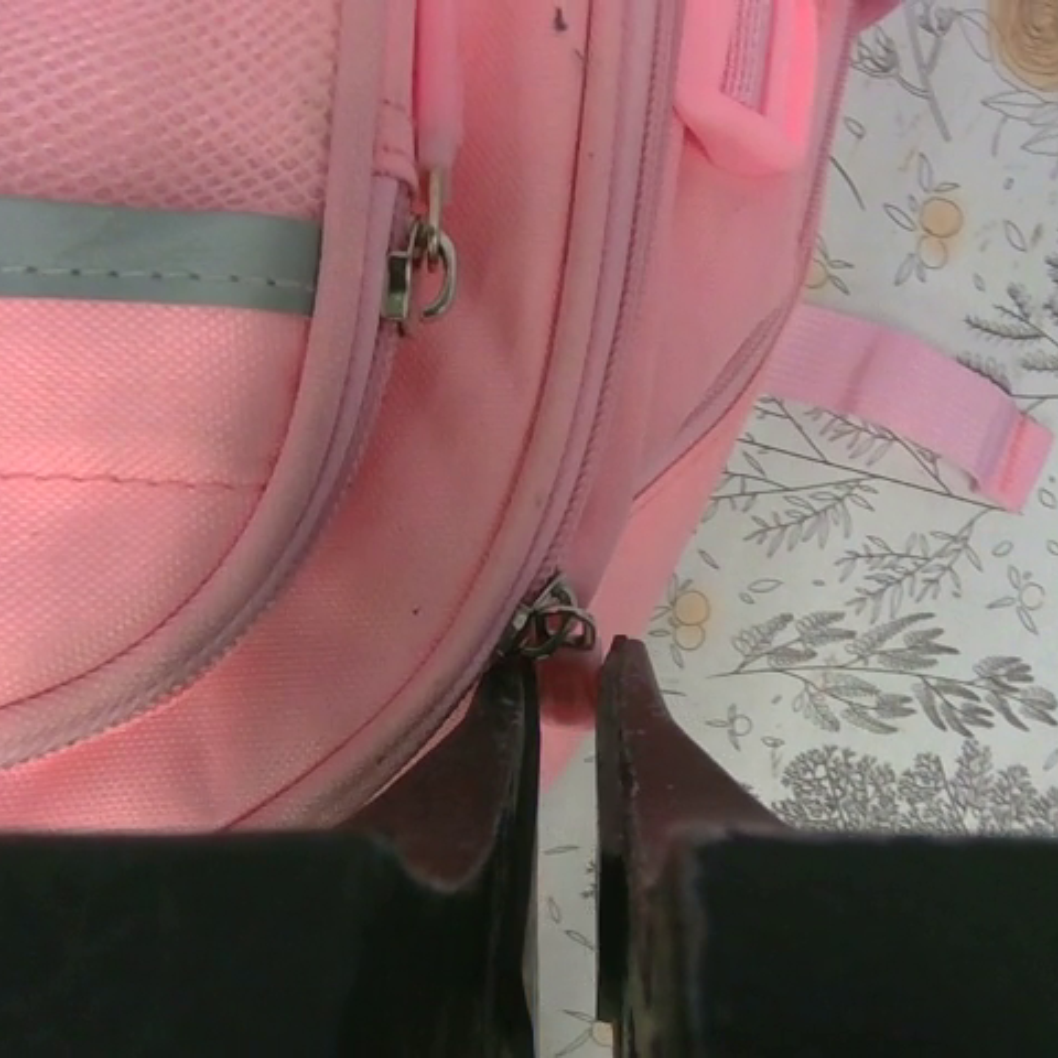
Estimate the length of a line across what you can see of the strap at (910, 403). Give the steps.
True size ≈ 2.6 cm
Opposite edges: (896, 432), (936, 351)
Size in pixels = sqrt((936 - 896)^2 + (432 - 351)^2) = 90 px
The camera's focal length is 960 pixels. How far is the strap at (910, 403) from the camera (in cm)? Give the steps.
Depth = focal length * true size / size in pixels = 960 * 2.6 / 90 = 27.7 cm
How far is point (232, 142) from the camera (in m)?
0.10
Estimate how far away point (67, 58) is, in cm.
9.2
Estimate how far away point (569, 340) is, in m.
0.11
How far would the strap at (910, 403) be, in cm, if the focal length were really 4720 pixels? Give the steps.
Depth = focal length * true size / size in pixels = 4720 * 2.6 / 90 = 136.4 cm
